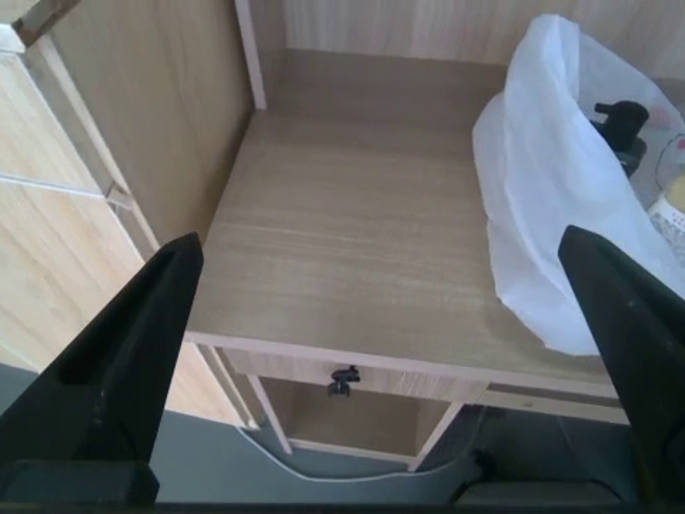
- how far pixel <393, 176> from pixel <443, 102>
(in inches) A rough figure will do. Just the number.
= 6
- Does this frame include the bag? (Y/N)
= Y.
